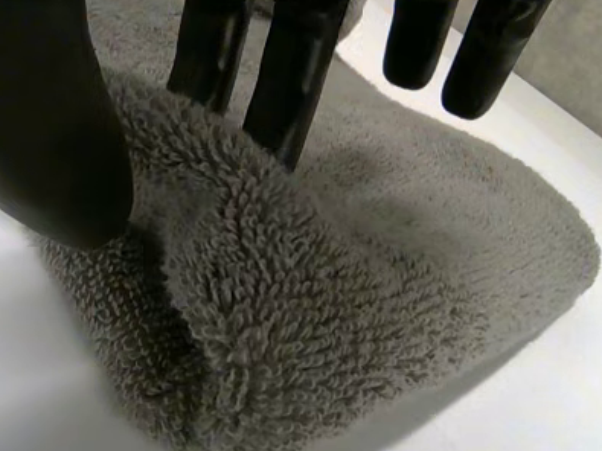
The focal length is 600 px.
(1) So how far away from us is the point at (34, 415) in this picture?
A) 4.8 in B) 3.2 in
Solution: A) 4.8 in
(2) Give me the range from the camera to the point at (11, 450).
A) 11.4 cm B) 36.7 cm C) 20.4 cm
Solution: A) 11.4 cm
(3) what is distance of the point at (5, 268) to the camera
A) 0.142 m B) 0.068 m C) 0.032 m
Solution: A) 0.142 m
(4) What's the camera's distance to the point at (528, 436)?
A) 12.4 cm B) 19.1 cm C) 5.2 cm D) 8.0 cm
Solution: B) 19.1 cm
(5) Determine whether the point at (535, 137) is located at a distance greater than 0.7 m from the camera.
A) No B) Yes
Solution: A) No
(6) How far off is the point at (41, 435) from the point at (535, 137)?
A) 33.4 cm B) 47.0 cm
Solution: B) 47.0 cm
